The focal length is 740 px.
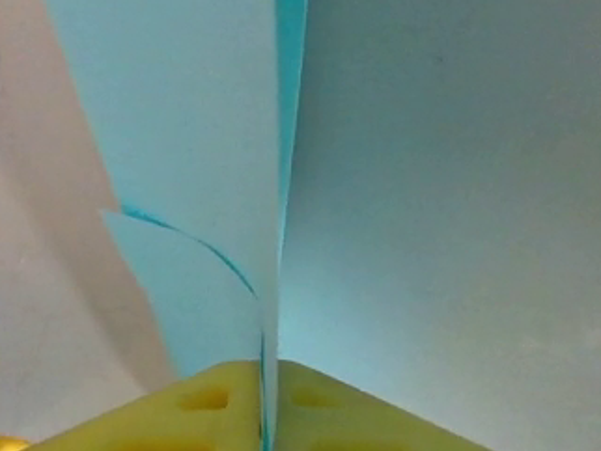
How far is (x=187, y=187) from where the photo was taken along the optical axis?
15.1 centimetres

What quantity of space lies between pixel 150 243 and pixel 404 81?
81 mm

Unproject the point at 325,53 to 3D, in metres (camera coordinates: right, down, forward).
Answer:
(0.004, -0.028, 0.117)

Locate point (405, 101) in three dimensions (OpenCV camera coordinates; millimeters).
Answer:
(16, -19, 113)

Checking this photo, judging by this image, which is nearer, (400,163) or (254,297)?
(400,163)

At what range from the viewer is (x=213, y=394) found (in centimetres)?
8.5

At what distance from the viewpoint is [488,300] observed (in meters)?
0.12

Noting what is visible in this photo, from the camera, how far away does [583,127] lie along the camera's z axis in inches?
3.90

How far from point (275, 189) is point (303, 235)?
0.034 ft

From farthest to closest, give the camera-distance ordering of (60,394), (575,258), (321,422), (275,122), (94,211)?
(60,394), (94,211), (275,122), (575,258), (321,422)

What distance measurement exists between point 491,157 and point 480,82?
0.01m

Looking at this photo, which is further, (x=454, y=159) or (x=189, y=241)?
(x=189, y=241)

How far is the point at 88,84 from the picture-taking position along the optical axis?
15.5 centimetres

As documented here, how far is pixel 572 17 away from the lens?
0.305 ft

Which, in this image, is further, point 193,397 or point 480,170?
point 480,170

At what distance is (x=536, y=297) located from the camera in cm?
11.6

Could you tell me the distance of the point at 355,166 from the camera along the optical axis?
0.408 feet

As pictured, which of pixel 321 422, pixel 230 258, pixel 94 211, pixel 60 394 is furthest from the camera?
pixel 60 394

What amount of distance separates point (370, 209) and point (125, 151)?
0.06m

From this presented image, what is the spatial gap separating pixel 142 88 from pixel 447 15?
68mm

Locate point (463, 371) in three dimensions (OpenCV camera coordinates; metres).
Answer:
(0.028, 0.025, 0.132)

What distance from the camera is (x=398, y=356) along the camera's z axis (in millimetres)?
139
